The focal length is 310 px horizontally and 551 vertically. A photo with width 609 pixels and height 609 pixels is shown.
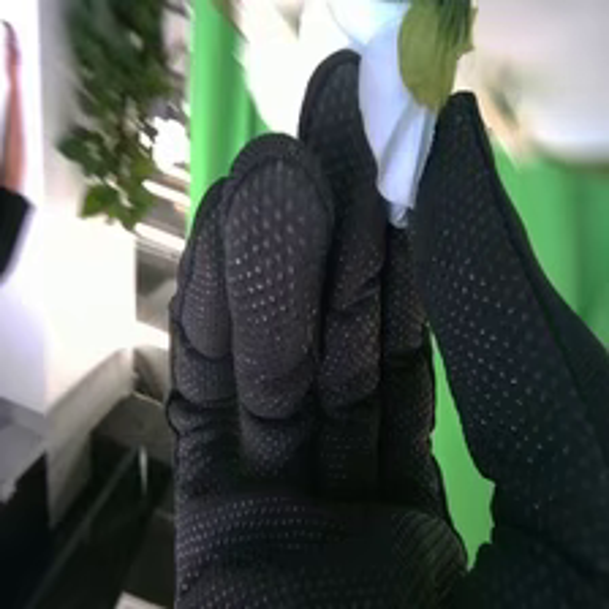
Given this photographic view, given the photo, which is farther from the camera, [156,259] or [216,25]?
[156,259]

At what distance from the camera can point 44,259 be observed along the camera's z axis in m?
2.246

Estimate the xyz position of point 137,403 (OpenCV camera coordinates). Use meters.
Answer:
(-1.686, 0.563, 3.025)

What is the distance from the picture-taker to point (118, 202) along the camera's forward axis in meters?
2.619

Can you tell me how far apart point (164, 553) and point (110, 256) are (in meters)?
1.670

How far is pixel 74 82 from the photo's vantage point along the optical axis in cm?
234.9

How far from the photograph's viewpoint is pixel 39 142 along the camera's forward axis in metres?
2.138

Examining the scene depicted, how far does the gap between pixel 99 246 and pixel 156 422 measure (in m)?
1.036

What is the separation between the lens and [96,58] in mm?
2284

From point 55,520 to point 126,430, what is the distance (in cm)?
61.6

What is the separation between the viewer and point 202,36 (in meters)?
1.183

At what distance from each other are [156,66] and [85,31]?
0.474 m

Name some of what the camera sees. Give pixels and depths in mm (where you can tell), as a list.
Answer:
- green leaf (430, 53)
- leafy plant (120, 88): 2397 mm

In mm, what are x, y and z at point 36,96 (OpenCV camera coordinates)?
(-1871, -802, 2106)

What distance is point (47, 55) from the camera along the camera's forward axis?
2.142 meters

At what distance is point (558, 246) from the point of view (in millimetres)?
1120

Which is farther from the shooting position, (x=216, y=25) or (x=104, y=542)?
(x=104, y=542)

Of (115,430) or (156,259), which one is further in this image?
(156,259)
